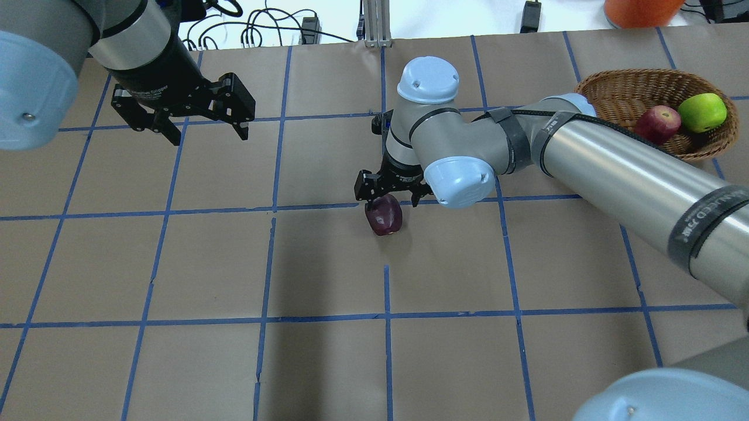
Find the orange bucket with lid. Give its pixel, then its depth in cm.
(625, 14), 110.5 cm
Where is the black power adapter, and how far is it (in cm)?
(530, 22), 115.3 cm
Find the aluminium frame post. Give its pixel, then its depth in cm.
(377, 23), 99.5 cm
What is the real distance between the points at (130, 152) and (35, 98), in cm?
83.7
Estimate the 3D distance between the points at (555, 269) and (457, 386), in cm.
29.6
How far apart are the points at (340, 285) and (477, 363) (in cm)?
29.5
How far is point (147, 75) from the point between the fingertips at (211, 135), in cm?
16.3
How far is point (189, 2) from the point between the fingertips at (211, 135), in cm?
16.8
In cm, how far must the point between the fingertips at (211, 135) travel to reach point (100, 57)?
19.2
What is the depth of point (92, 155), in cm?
98.2
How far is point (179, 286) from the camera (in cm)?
83.0
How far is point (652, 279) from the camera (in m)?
0.79
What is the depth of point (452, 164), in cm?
47.9
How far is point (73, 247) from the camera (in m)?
0.88
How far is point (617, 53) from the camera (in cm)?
102.0
